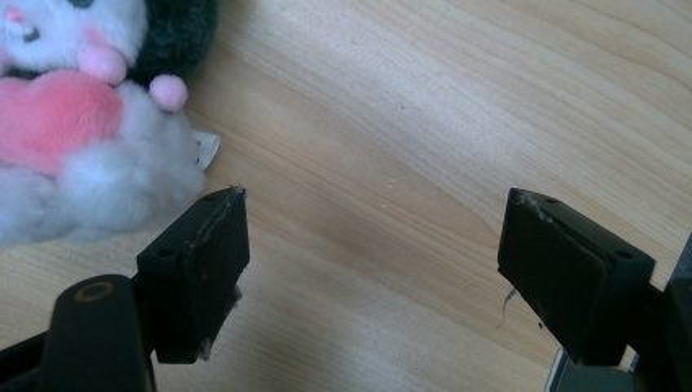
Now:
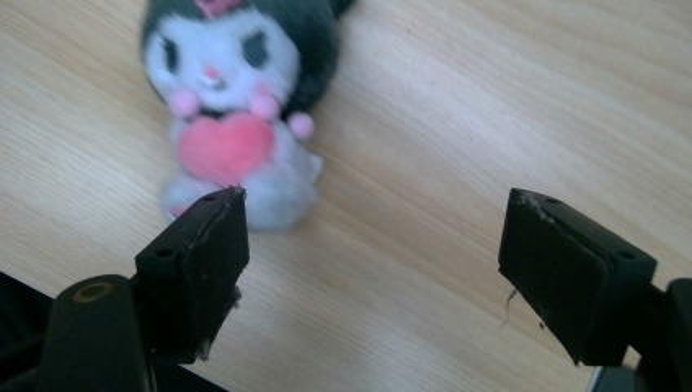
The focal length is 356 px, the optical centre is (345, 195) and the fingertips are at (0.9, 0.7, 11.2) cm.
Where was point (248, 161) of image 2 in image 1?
[72, 137]
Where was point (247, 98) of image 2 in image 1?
[73, 51]
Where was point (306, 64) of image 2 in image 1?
[156, 3]
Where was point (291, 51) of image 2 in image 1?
out of view
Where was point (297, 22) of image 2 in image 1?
out of view
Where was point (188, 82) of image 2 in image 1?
out of view
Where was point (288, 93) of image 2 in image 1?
[134, 44]
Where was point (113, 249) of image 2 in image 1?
out of view
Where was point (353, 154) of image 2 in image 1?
[260, 130]
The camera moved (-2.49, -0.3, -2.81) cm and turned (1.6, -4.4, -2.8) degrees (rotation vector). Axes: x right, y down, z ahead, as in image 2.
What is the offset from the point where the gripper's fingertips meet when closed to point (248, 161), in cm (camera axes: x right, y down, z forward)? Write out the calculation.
Match in image 1: (72, 137)
Lens distortion: small
With the camera's turn undone = (72, 137) rotated by (-1.6, 4.4, 2.8) degrees = (117, 138)
Parallax in x = 117 - 248 = -131 px
Pixels from centre = 117 - 345 = -228 px
Depth = (focal length * move right - pixels from centre * move ahead) / parallax = (356 * (-2.49) - (-228) * (-2.81)) / (-131) = (-886.44 - 640.68) / (-131) = -1527.12 / (-131) = 11.7 cm
Right of the camera = (x - centre x) * depth / focal length = (248 - 345) * 11.7 / 356 = -3.2 cm
Down from the camera = (y - centre y) * depth / focal length = (161 - 195) * 11.7 / 356 = -1.1 cm
From the fingertips = (right, down, depth) - fingertips = (-3.2, -1.1, 11.7) - (0.9, 0.7, 11.2) = (-4.1, -1.8, 0.5) cm
Is that point where the fingertips would close? maybe
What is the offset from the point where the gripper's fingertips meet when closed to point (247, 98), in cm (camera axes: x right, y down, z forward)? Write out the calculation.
Match in image 1: (73, 51)
Lens distortion: small
With the camera's turn undone = (73, 51) rotated by (-1.6, 4.4, 2.8) degrees = (123, 58)
Parallax in x = 123 - 247 = -124 px
Pixels from centre = 123 - 345 = -222 px
Depth = (focal length * move right - pixels from centre * move ahead) / parallax = (356 * (-2.49) - (-222) * (-2.81)) / (-124) = (-886.44 - 623.82) / (-124) = -1510.26 / (-124) = 12.2 cm
Right of the camera = (x - centre x) * depth / focal length = (247 - 345) * 12.2 / 356 = -3.4 cm
Down from the camera = (y - centre y) * depth / focal length = (98 - 195) * 12.2 / 356 = -3.3 cm
From the fingertips = (right, down, depth) - fingertips = (-3.4, -3.3, 12.2) - (0.9, 0.7, 11.2) = (-4.3, -4.0, 1.0) cm
Is that point where the fingertips would close? no
